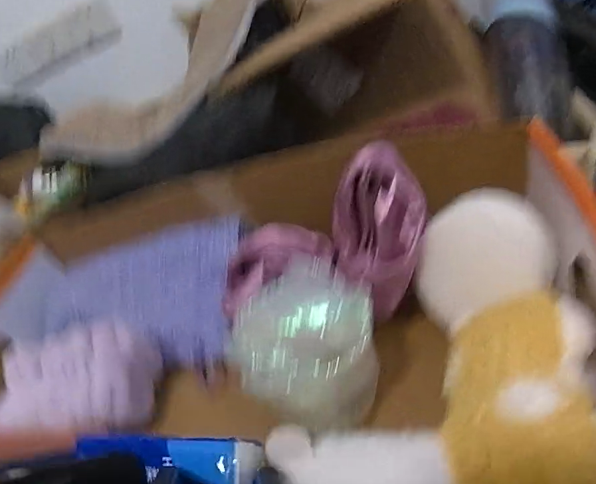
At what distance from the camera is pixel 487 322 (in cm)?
16.5

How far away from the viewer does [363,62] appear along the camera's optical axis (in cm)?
41.1

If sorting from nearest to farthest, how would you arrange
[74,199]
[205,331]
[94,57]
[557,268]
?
[557,268] < [205,331] < [74,199] < [94,57]

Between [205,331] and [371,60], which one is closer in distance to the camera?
[205,331]

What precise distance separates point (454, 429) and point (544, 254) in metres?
0.090

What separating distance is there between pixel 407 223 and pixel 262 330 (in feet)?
0.253

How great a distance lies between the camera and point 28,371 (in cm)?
23.4

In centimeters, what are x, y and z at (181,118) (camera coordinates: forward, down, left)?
(35.5, -9.5, 8.2)

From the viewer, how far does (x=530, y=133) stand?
0.228 metres

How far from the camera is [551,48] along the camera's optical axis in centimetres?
35.0

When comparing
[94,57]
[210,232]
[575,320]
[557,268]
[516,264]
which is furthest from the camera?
[94,57]

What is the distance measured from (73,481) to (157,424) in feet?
0.348

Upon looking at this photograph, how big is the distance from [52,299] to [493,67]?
38.7cm

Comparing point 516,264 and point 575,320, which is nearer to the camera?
point 575,320

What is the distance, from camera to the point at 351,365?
17.6 centimetres

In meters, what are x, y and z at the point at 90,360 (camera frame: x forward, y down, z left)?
(0.221, 0.055, 0.101)

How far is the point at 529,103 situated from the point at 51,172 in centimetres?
49.1

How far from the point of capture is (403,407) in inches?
7.78

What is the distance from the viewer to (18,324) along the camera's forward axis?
27.7 centimetres

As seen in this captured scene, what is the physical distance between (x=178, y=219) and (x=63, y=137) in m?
0.246

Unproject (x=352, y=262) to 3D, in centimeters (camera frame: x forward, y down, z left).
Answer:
(22.7, 0.9, -2.5)

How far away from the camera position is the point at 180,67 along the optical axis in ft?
2.622

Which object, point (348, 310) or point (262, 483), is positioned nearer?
point (262, 483)
